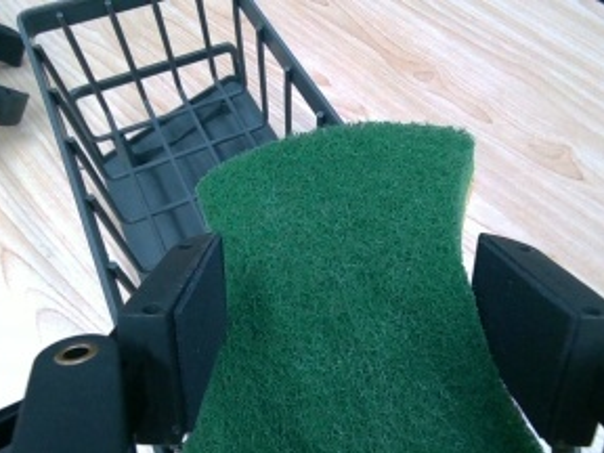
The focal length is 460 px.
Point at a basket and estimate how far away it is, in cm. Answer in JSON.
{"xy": [173, 61], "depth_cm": 22.8}
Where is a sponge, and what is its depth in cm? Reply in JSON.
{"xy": [359, 412], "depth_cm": 8.8}
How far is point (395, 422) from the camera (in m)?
0.09
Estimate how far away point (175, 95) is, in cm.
30.4
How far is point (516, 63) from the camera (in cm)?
33.0
